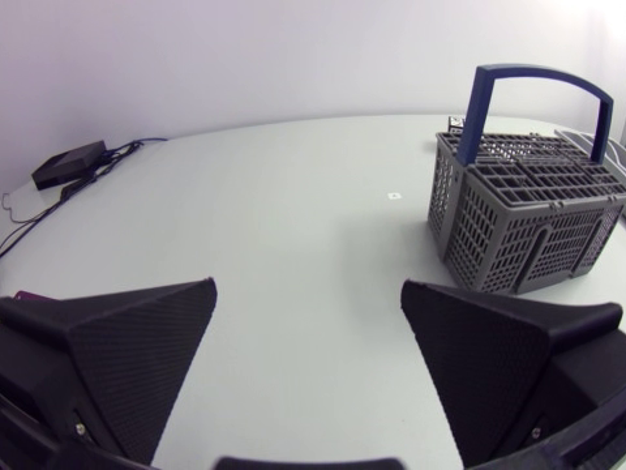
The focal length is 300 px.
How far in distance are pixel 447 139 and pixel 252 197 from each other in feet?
0.943

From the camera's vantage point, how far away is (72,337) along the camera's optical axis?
0.126 feet

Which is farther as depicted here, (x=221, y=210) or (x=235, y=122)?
(x=235, y=122)

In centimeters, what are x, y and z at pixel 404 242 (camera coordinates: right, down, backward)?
(10.9, 0.9, -33.8)

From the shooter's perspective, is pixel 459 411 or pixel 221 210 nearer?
pixel 459 411

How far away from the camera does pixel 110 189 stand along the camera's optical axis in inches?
19.98

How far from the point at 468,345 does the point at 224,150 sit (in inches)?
23.75

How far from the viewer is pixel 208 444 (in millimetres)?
177

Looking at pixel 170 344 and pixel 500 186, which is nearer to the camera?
pixel 170 344

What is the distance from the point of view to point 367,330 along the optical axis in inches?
10.02

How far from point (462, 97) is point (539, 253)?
0.648 meters

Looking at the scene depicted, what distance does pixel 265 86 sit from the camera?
25.40 inches

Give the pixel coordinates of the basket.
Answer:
(530,216)

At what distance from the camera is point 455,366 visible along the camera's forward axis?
7.0 centimetres

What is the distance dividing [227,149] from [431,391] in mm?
567

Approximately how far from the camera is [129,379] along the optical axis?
0.054 meters

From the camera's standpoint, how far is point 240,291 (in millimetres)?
299

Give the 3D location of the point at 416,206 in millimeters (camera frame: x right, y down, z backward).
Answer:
(144, -37, -390)
